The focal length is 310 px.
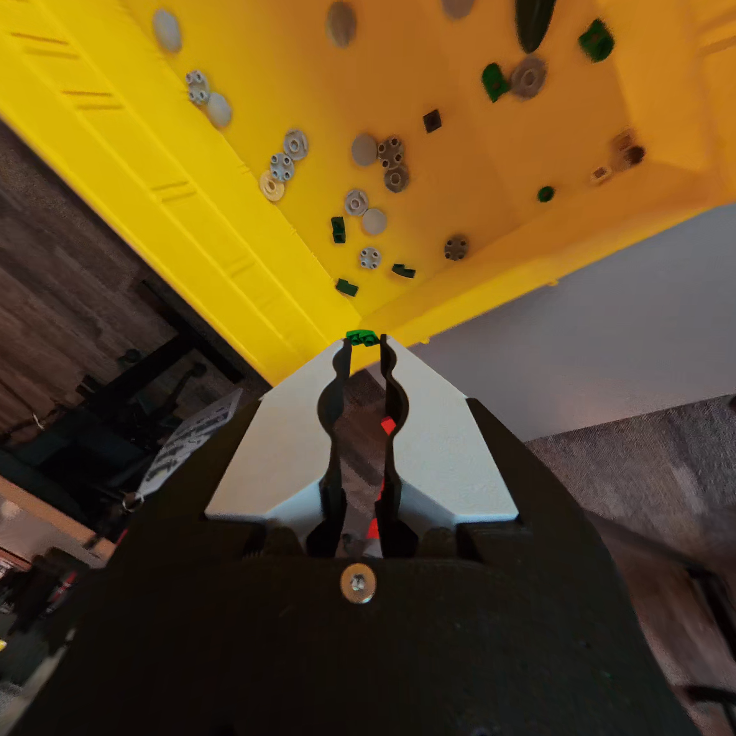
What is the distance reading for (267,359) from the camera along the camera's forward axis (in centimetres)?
17.7

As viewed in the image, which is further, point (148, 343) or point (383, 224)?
point (148, 343)

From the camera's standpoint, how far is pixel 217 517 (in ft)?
0.210

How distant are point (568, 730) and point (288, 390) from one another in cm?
8.8

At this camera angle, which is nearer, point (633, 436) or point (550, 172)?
point (550, 172)

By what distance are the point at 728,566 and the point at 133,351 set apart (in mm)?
2870

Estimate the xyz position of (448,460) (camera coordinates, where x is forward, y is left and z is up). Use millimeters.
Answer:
(75, -20, -23)

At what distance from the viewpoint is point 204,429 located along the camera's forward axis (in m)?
1.095

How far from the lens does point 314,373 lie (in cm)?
10.7

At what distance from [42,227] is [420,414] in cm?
186.6

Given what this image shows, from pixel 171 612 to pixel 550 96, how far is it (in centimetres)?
22.8

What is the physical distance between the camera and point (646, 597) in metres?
1.580

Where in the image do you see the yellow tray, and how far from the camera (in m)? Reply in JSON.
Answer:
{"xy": [223, 191], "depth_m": 0.187}

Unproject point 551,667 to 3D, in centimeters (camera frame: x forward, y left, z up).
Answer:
(4.2, -2.5, -4.0)

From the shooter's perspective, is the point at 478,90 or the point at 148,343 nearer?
the point at 478,90

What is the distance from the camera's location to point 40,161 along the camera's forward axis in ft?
3.525

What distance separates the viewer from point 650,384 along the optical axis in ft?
0.724

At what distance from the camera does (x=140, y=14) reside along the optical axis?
0.561 ft
